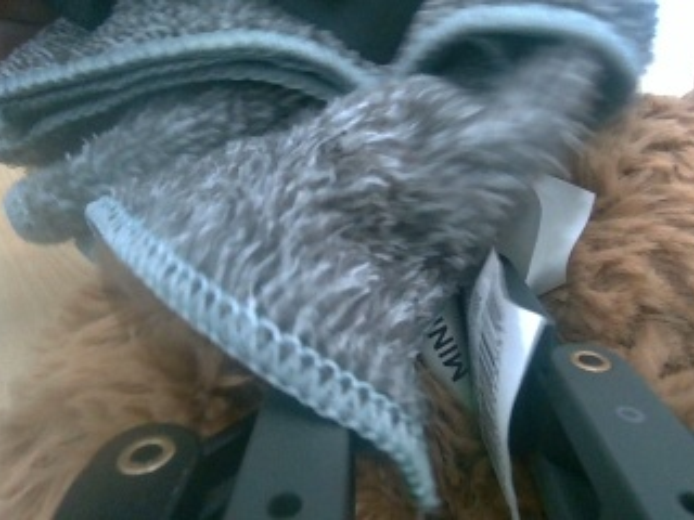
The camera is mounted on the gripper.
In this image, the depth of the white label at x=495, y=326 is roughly 0.077 meters.
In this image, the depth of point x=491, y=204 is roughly 0.077 meters.
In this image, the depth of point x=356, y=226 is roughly 0.075 meters.
